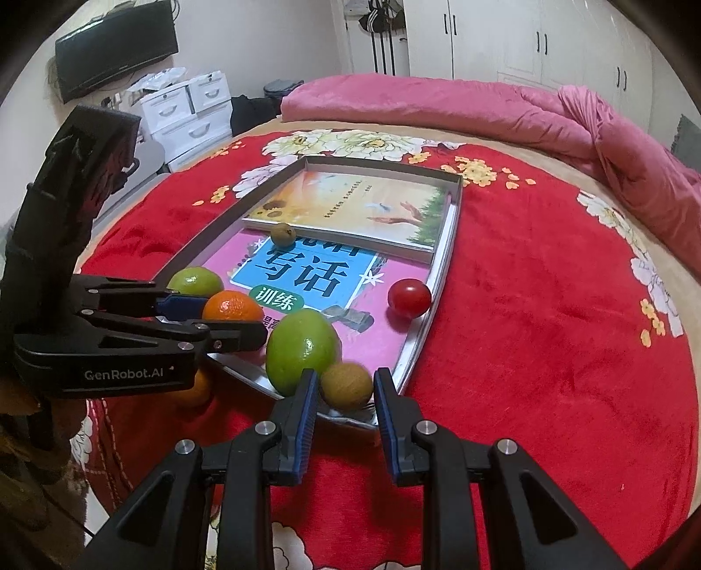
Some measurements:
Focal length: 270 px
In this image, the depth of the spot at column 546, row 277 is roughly nineteen centimetres.
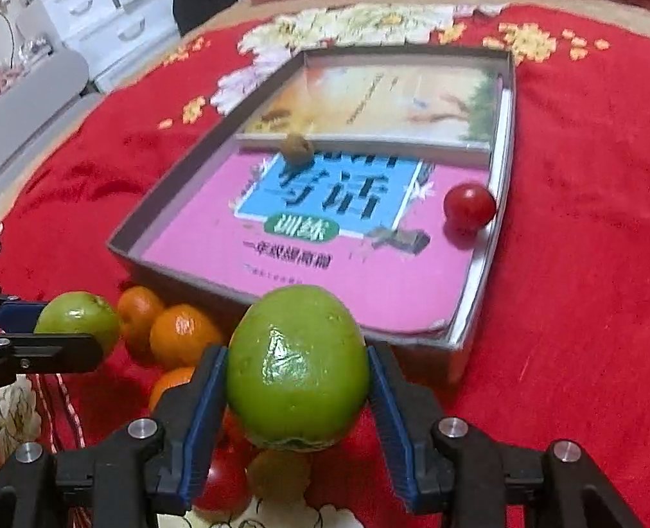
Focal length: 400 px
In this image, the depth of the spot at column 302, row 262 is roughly twenty-three centimetres.
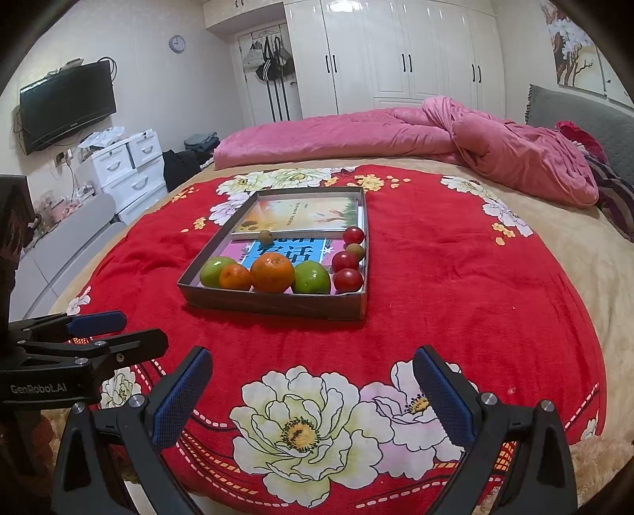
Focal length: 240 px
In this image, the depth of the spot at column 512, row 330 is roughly nineteen centimetres.
